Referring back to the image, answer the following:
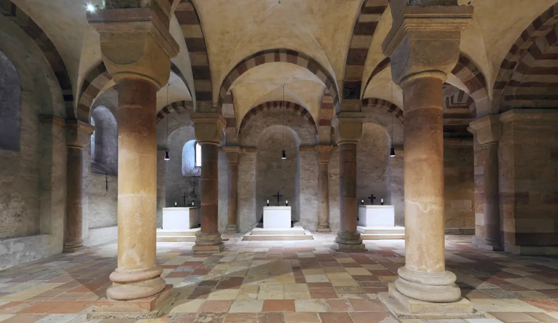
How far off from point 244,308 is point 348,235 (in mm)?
4647

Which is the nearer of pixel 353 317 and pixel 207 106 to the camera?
pixel 353 317

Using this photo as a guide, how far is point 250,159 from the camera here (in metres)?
13.9

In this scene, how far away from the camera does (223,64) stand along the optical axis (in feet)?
26.9

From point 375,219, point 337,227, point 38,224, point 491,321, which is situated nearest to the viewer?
point 491,321

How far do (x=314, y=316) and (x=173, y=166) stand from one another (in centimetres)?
1254

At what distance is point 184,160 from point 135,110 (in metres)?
11.6

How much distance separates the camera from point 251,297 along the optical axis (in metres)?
4.39

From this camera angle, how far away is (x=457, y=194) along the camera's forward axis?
12.7 metres

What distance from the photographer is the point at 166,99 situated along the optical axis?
13.1m

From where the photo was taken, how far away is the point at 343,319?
11.8 ft

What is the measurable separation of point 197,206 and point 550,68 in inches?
501

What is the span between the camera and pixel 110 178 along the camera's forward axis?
37.1 ft

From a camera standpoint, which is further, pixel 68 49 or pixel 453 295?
pixel 68 49

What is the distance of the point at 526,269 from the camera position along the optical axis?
6016mm

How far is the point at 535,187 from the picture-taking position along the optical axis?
7887 mm

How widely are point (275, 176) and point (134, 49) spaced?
1153cm

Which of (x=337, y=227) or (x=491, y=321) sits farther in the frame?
(x=337, y=227)

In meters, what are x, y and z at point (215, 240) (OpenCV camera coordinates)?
(-1.69, 2.10, 8.05)

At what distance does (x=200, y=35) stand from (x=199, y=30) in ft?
0.40

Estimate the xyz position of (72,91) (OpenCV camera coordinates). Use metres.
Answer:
(-5.66, -1.91, 8.31)

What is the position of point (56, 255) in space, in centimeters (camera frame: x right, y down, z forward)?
(-569, 241, 777)

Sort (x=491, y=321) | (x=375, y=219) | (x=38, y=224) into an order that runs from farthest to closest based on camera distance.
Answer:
(x=375, y=219)
(x=38, y=224)
(x=491, y=321)
